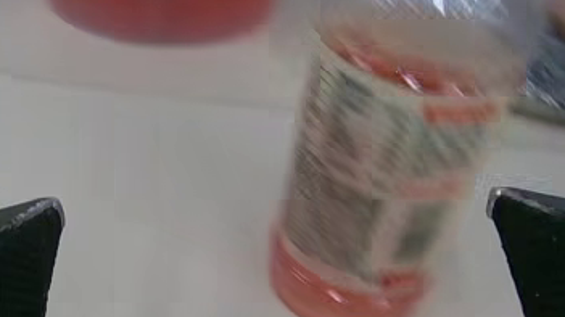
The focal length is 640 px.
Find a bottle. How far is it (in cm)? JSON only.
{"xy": [430, 12], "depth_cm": 16.4}
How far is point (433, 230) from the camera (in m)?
0.203
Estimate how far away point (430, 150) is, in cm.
18.0
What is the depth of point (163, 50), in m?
0.374
